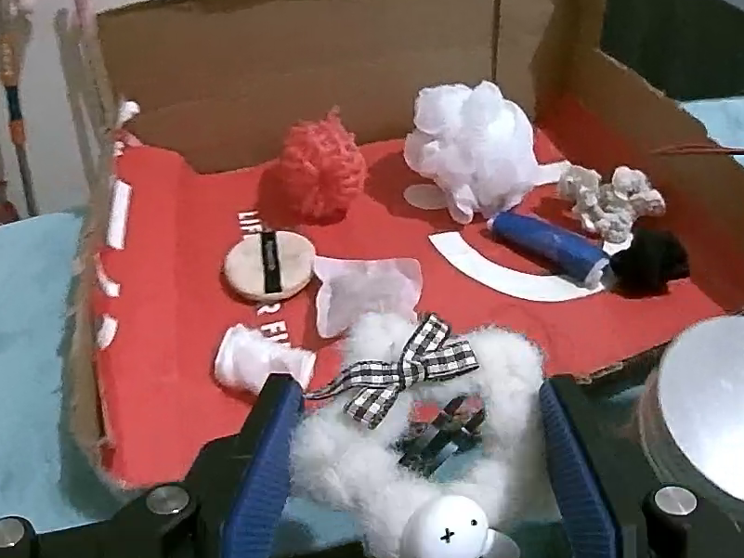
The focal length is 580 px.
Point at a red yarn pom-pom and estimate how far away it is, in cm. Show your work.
Position in the image: (321, 167)
Edge pixels: (298, 124), (344, 215)
Span in the image = √((344 − 298)² + (215 − 124)²) = 102 px
Real span ≈ 6.1 cm
Distance from the camera = focal length × real span ÷ span in the image = 580 × 6.1 ÷ 102 = 34.7 cm
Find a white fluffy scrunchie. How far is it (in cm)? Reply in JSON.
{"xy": [435, 540], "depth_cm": 8.7}
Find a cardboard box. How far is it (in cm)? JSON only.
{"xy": [218, 71], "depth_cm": 35.2}
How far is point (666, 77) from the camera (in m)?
0.955
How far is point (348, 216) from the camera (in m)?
0.358
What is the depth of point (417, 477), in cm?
9.9
